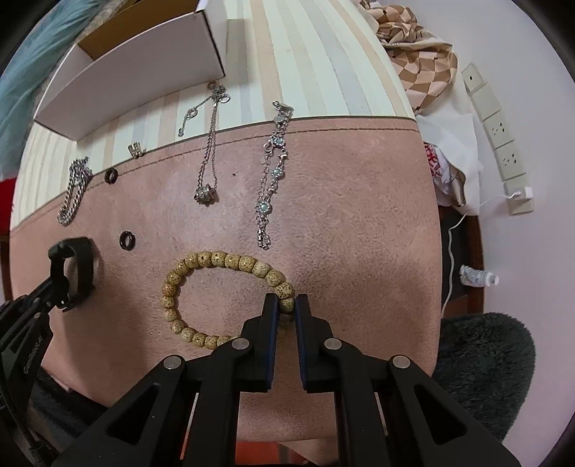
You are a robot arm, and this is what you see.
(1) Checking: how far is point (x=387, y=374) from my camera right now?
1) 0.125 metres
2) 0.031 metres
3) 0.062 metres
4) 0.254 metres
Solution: 3) 0.062 metres
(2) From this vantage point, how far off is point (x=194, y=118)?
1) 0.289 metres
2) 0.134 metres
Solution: 2) 0.134 metres
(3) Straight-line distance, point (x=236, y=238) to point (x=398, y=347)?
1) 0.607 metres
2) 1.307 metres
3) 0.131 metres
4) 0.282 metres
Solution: 3) 0.131 metres
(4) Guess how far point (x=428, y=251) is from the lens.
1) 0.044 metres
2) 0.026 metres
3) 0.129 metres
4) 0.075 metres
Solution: 3) 0.129 metres
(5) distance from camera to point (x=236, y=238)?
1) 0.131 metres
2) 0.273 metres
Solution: 1) 0.131 metres
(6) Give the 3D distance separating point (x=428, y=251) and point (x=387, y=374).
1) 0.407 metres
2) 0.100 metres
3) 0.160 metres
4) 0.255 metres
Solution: 2) 0.100 metres
